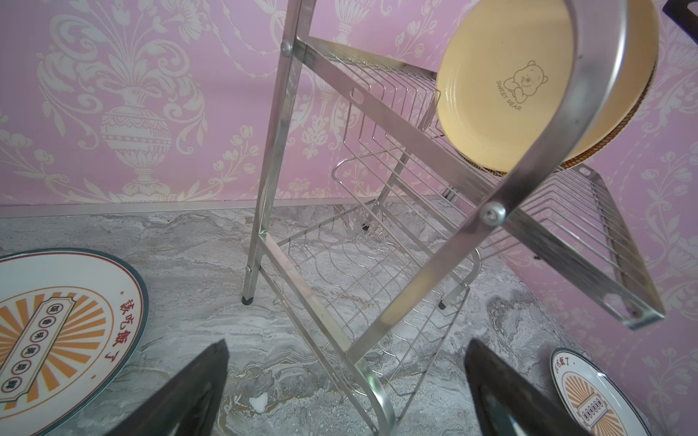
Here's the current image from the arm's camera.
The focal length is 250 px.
Suppose you trimmed away the left half of the picture. Would most of the cream plate at column 73, row 295 remain? no
Hooking the cream plate at column 73, row 295 and towing it rightward across the picture would take it which way, toward the centre or away from the centre? toward the centre
